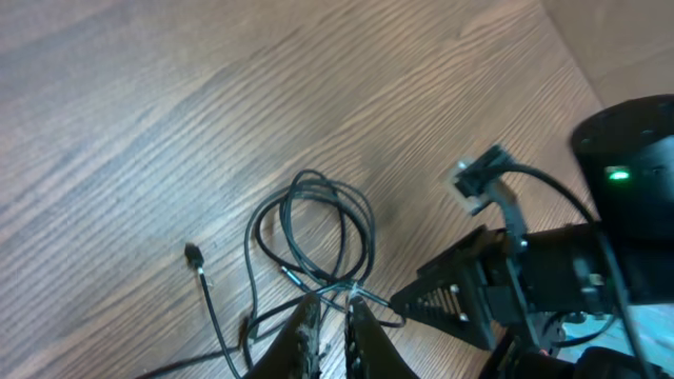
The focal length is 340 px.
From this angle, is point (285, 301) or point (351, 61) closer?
point (285, 301)

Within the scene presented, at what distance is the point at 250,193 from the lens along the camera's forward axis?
0.352 m

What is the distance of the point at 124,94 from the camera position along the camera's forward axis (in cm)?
31.7

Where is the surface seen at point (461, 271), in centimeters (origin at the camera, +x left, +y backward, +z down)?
(-8.5, -23.5, 5.5)

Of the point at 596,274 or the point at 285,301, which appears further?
the point at 285,301

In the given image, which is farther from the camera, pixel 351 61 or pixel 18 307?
pixel 351 61

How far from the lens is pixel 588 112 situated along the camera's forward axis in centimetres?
65.9

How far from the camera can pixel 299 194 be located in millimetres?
375

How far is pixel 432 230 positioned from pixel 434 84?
0.687 feet

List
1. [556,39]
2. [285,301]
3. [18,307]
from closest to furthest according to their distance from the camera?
[18,307] < [285,301] < [556,39]

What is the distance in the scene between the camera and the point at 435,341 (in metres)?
0.420

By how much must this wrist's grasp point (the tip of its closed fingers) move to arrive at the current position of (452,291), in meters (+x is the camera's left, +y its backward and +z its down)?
(-0.084, -0.153, 0.040)

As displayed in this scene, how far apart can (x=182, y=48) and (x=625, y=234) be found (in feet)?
1.307

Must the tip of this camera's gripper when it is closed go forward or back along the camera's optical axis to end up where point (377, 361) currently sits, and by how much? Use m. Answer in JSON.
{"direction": "back", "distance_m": 0.035}

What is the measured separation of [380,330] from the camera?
2.78 inches

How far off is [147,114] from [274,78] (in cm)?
13.6

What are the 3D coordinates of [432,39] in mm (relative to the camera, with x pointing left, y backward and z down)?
(-140, -505, -224)

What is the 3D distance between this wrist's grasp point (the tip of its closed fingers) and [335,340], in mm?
299

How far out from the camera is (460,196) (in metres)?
0.255

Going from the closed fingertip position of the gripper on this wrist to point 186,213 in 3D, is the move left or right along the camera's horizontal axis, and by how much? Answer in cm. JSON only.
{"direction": "left", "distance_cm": 14.2}

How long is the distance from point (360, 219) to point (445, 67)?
0.275 metres

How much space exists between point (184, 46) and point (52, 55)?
0.111 meters

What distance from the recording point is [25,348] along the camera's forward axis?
259 mm

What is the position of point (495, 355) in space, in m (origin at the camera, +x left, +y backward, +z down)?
(-0.203, -0.437, 0.213)

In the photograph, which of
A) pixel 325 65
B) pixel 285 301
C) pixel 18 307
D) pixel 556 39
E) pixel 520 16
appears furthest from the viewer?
pixel 556 39

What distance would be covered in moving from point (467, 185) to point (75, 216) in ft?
1.044

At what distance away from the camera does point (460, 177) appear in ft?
0.820
